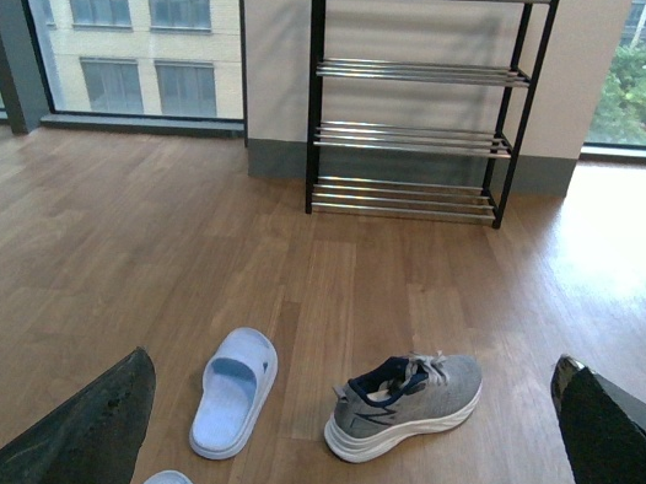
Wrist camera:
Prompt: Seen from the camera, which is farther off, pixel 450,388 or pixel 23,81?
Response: Pixel 23,81.

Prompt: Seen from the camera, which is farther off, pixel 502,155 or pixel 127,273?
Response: Pixel 502,155.

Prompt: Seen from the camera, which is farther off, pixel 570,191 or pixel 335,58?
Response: Pixel 570,191.

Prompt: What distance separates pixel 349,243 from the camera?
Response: 117cm.

